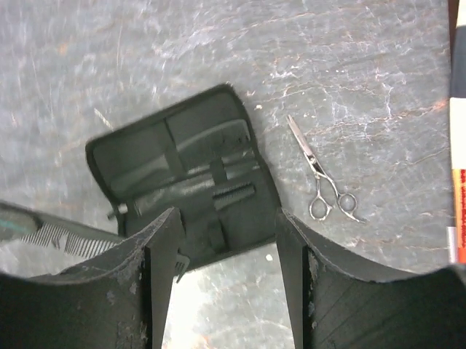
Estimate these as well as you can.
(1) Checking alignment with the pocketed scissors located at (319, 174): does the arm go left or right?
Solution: Right, no doubt.
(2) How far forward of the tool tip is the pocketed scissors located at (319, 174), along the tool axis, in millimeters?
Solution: Around 158 millimeters forward.
